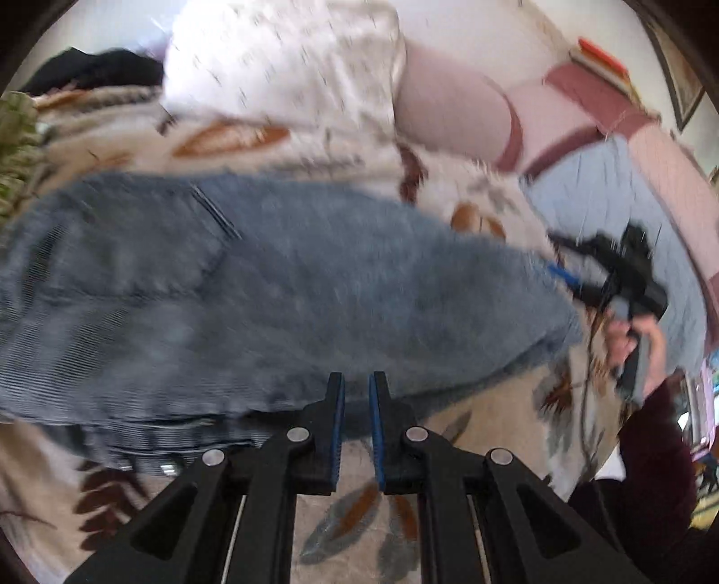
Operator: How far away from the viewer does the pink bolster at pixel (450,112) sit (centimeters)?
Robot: That's 44.5 cm.
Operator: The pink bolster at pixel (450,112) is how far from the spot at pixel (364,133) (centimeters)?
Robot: 23.9 cm
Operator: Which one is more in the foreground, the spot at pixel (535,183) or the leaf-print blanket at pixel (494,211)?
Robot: Closer: the leaf-print blanket at pixel (494,211)
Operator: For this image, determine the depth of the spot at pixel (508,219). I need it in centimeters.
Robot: 43.6 cm, roughly.
